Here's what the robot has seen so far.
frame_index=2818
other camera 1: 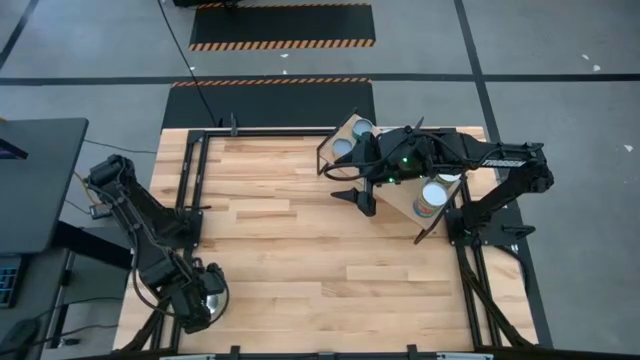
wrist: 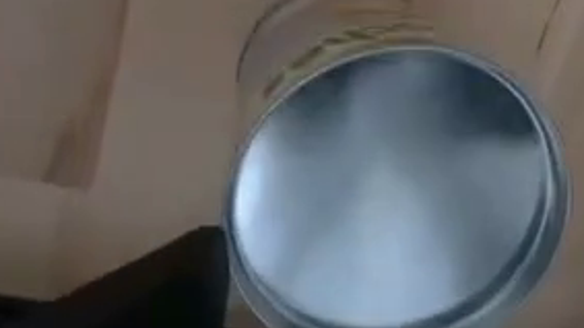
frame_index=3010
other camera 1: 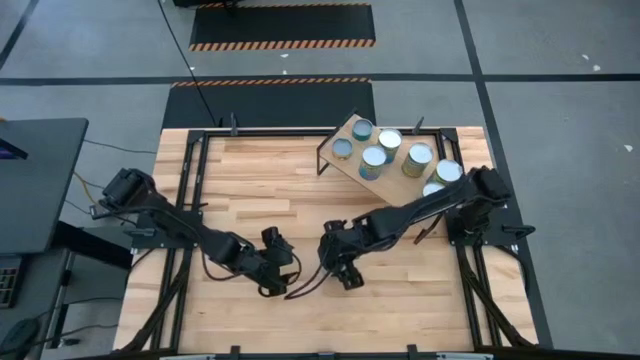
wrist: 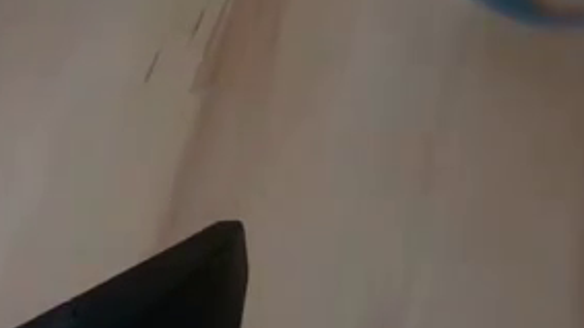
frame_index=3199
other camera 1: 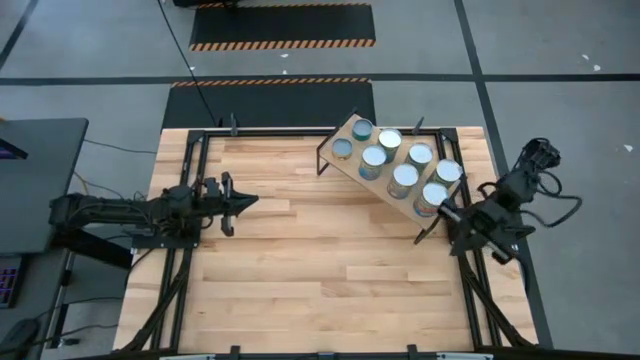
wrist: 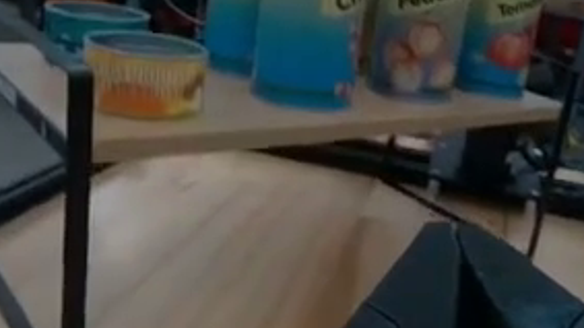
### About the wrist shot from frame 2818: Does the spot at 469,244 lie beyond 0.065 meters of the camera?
yes

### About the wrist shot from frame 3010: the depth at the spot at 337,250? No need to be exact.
approx. 0.20 meters

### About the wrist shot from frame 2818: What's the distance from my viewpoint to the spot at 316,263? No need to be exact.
approx. 0.13 meters

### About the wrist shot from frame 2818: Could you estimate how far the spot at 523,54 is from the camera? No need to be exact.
approx. 0.22 meters

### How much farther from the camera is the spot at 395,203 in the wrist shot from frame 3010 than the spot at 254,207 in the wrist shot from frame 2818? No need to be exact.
0.07 meters

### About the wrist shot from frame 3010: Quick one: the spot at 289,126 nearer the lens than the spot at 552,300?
no

